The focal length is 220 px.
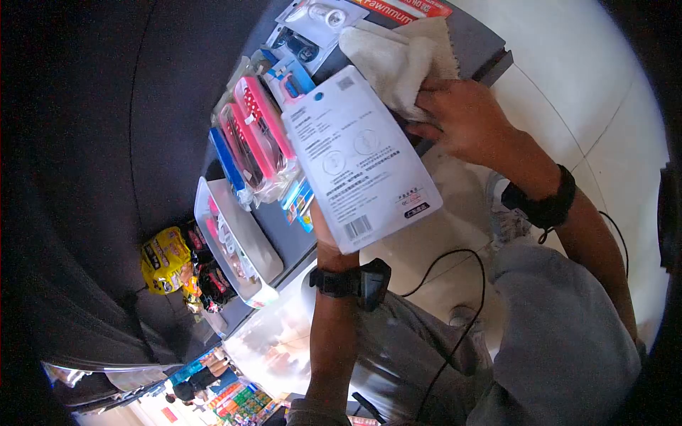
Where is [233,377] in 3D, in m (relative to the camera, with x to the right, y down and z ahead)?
(-2.108, 3.076, 3.009)

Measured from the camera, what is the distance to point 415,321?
0.377m

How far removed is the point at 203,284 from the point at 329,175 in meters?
0.566

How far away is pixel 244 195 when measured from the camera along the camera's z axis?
0.349 metres

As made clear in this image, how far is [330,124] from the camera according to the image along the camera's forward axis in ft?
0.629

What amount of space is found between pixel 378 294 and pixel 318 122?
0.715 ft

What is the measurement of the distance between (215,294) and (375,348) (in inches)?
18.92

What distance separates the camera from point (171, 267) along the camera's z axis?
477mm

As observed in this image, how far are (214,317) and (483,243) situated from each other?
1.434 metres

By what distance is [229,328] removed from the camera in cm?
119.8

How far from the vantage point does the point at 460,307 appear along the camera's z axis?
18.96 inches

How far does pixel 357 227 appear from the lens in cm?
18.2

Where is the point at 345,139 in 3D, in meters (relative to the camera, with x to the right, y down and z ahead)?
(0.003, -0.071, 0.186)

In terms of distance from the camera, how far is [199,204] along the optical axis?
0.531m

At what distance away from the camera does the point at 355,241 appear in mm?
183

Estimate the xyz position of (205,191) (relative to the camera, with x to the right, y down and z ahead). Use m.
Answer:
(-0.352, -0.071, 0.484)
